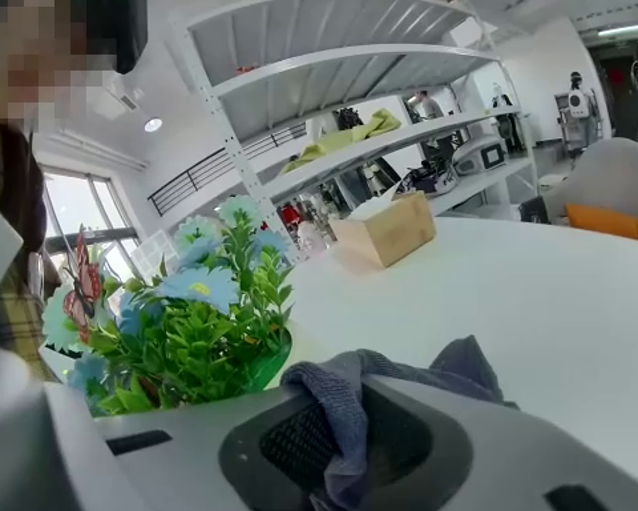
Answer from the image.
distance from camera to the spot at column 407, row 246 in centimetres? No need to be exact.
About 30 cm.
Which of the two, the wooden tissue box at column 384, row 228 or the spot at column 190, row 151, is further from the camera?
The spot at column 190, row 151.
From this vantage point, how far off is the spot at column 269, row 153 in centimetres? No need to be exact.
About 711 cm.
How do the spot at column 194, row 139 and the spot at column 444, row 172 compare, which is closer to the camera?
The spot at column 444, row 172.
Depth of the spot at column 237, row 153 from the viewer in centimetres? No need to be exact.
About 66 cm.
